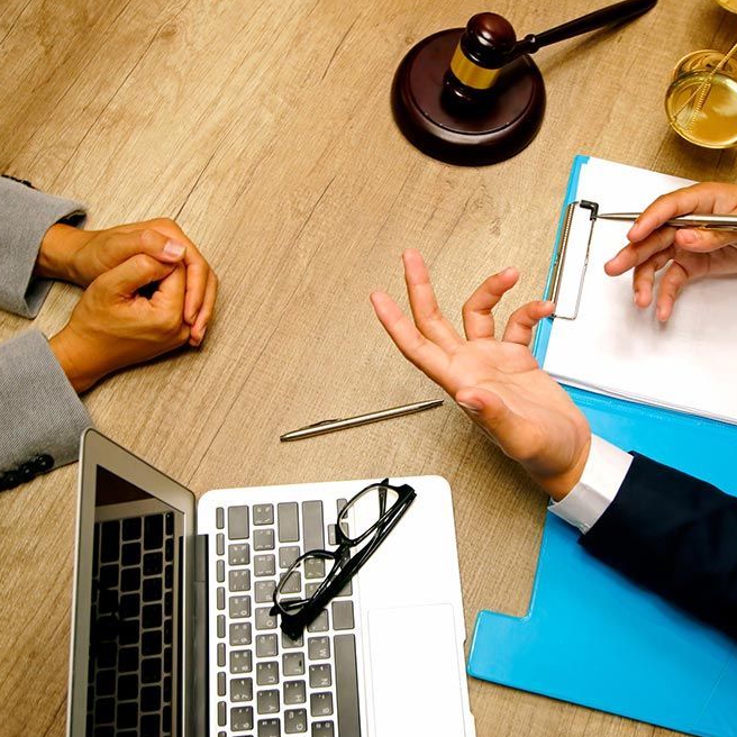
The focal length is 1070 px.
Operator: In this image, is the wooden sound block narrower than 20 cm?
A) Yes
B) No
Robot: A
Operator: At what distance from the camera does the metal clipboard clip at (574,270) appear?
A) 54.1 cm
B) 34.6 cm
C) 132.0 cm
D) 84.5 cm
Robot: D
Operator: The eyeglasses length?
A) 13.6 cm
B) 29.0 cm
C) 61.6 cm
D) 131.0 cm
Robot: A
